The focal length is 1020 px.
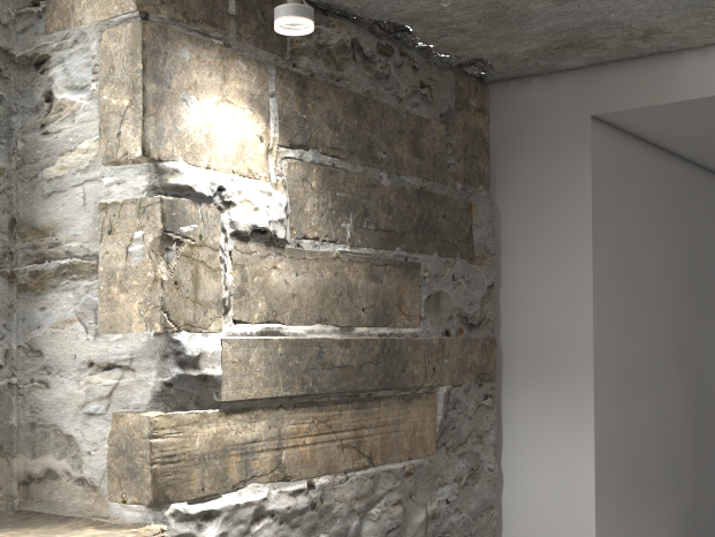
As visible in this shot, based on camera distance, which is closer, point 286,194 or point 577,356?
point 286,194

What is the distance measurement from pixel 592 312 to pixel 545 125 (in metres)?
0.54

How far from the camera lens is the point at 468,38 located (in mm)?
2567

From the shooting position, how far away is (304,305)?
7.18 ft

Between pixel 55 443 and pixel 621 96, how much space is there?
1.72m

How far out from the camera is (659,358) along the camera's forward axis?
321cm

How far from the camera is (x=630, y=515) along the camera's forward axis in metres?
2.95

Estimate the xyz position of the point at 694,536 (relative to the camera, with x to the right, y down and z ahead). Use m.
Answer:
(1.15, 0.91, 3.45)

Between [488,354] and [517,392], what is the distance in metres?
0.15

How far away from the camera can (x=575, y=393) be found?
279 cm

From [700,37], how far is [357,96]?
89 cm

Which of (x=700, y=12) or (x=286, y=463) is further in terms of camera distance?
(x=700, y=12)

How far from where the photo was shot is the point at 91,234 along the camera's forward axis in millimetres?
1948

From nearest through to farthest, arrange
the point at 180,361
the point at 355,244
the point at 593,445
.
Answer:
the point at 180,361, the point at 355,244, the point at 593,445

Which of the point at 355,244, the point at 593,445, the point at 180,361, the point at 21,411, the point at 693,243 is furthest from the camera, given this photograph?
the point at 693,243

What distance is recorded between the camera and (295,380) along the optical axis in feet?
6.99

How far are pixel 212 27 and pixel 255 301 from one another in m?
0.54

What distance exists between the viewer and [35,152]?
6.62 ft

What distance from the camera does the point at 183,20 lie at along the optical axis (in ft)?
6.37

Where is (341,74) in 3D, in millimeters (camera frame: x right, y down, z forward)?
(-37, -437, 2336)

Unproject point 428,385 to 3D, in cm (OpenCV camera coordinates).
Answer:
(18, 30, 259)

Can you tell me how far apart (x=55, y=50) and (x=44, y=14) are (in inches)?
3.7
